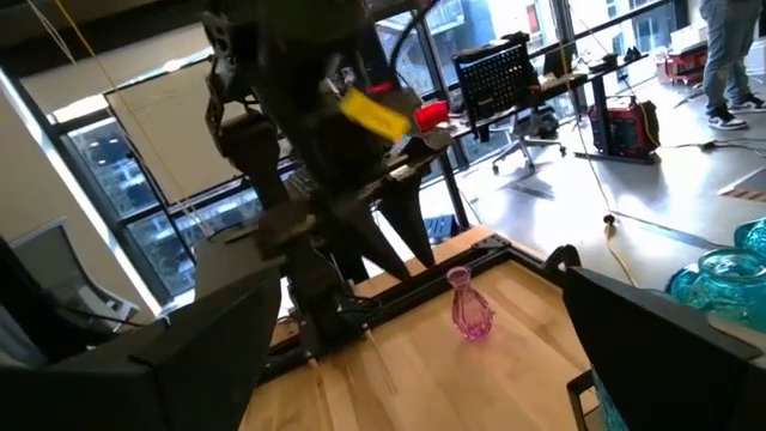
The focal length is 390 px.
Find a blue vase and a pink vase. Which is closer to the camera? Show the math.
Blue vase: at (719, 286), depth ≈ 21.9 cm
Pink vase: at (472, 311), depth ≈ 57.5 cm
Depths: 21.9 < 57.5
Answer: blue vase
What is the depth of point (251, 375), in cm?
8.7
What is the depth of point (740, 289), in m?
0.211
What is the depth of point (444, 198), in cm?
346.2
